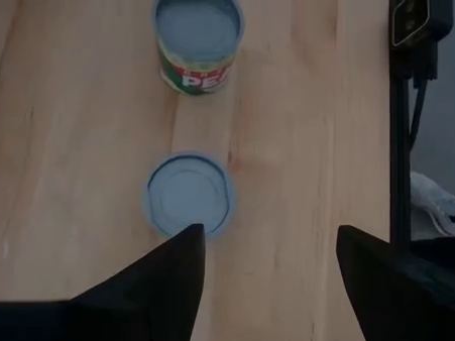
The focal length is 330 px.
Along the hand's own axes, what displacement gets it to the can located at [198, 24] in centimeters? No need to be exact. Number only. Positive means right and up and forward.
[-4, +8, +16]
